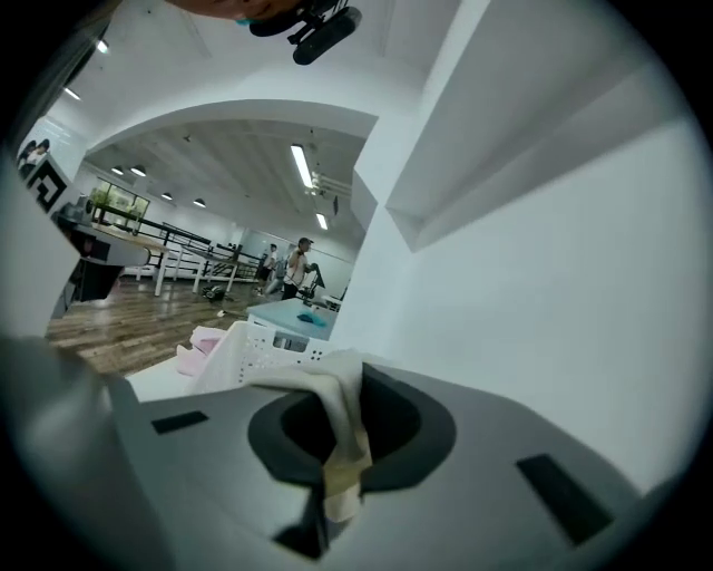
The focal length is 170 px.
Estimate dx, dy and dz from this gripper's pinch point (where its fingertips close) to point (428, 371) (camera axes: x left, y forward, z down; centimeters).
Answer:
(-14.5, 17.6, 11.5)

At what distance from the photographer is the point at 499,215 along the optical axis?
0.719ft

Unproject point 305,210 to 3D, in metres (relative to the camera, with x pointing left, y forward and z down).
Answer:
(1.588, 5.019, -2.321)

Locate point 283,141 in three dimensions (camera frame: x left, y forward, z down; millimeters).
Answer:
(1346, 2454, -2652)

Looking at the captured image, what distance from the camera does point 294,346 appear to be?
1.188 feet

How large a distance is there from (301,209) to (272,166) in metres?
1.71

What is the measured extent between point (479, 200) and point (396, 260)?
14.69 inches

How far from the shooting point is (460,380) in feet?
0.66

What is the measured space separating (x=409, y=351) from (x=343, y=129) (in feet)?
4.44

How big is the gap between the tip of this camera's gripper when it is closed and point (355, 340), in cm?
52.5

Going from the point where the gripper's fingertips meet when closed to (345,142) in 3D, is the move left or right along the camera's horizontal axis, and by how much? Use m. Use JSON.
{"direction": "left", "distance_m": 0.133}

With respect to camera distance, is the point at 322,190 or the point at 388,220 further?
the point at 322,190

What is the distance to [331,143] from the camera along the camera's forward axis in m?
2.04

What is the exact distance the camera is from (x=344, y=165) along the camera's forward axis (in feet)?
8.72

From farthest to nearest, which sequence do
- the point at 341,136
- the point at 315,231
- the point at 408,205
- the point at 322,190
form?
the point at 315,231 > the point at 322,190 > the point at 341,136 > the point at 408,205

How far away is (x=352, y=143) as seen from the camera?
6.690ft

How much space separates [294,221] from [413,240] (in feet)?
16.90

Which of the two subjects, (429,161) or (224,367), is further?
(429,161)

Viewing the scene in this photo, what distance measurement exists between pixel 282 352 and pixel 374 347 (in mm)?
362

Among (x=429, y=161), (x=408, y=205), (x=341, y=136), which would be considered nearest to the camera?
(x=429, y=161)

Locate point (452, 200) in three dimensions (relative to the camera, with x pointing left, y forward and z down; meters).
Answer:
(-0.271, 0.404, -0.231)

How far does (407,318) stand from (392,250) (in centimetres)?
27.6

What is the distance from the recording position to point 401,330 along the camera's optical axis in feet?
1.59

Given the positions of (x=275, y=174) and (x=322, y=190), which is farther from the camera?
(x=275, y=174)

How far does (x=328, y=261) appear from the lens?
511.9 centimetres

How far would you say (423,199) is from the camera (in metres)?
0.51

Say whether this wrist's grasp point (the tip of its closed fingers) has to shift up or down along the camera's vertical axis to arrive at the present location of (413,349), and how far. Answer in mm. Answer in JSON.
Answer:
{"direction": "down", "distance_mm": 104}
